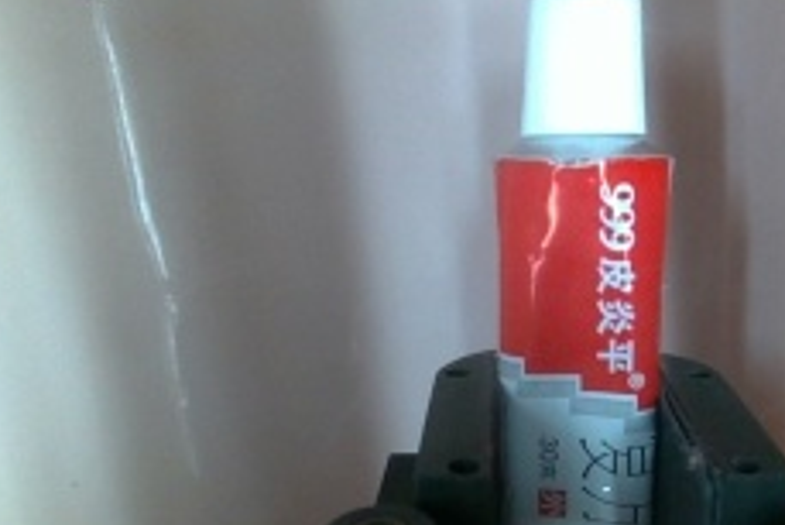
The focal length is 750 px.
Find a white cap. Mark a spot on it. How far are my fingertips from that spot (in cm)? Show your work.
Where the fingertips would meet: at (565, 413), depth: about 11.2 cm
White cap: at (584, 36), depth: about 8.1 cm
Forward = object depth - fingertip depth = 8.1 - 11.2 = -3.1 cm
Right of the fingertips: about 0.0 cm
Down from the fingertips: about -4.3 cm
Total distance = sqrt(forward^2 + right^2 + down^2) = sqrt((-3.1)^2 + 0.0^2 + (-4.3)^2) = 5.3 cm
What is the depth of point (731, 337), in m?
0.124
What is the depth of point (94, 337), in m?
0.123
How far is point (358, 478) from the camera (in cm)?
13.1
